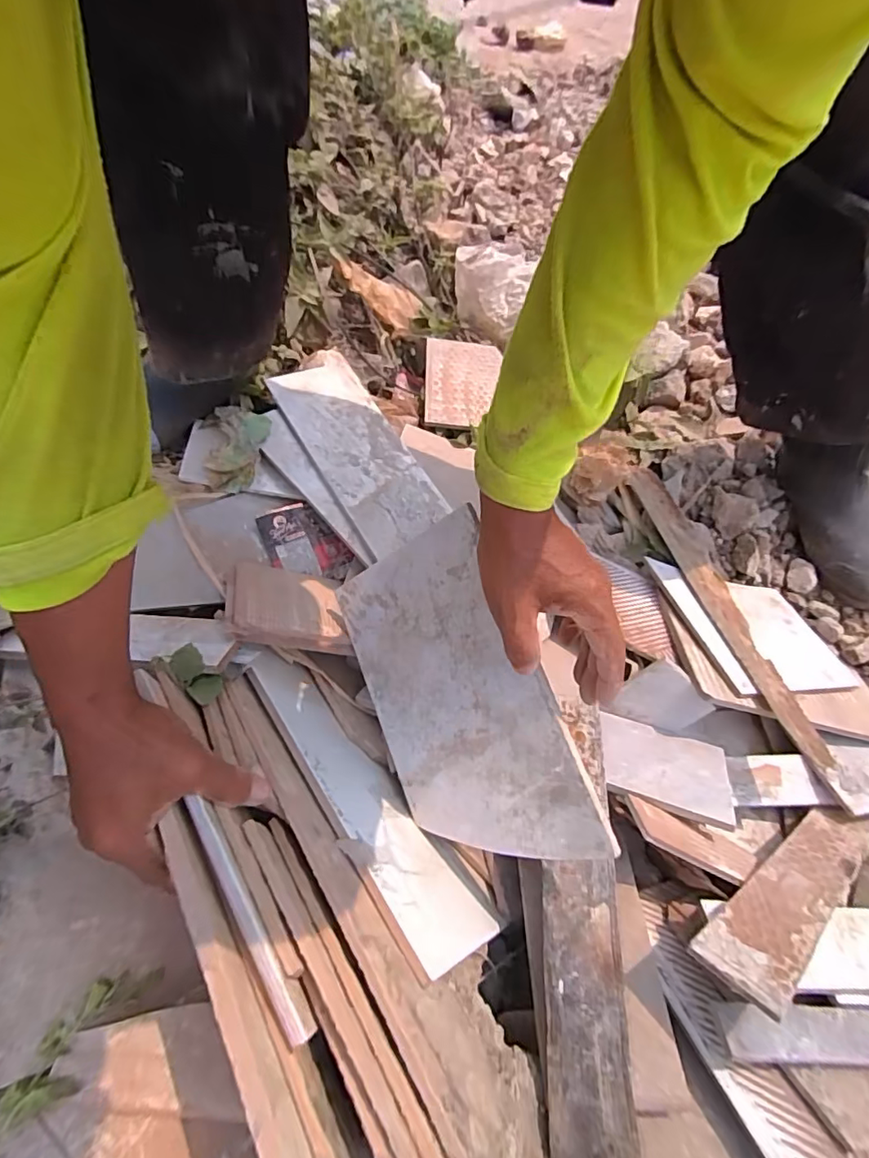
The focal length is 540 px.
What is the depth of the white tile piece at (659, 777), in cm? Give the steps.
Edges: (600, 713), (734, 827)
True span ≈ 16.0 cm
Span in the image = √((734 - 600)² + (827 - 713)²) = 176 px
Distance = focal length · true span / span in the image = 540 · 16.0 / 176 = 49.1 cm
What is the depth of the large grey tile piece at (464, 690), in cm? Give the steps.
Edges: (450, 513), (603, 859)
True span ≈ 30.1 cm
Span in the image = √((603 - 450)² + (859 - 513)²) = 378 px
Distance = focal length · true span / span in the image = 540 · 30.1 / 378 = 43.0 cm
